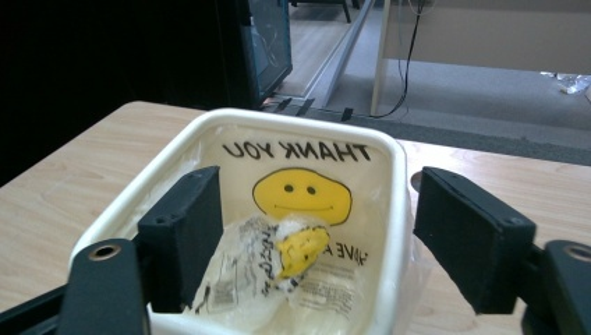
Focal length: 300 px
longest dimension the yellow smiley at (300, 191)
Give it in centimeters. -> 8.8 cm
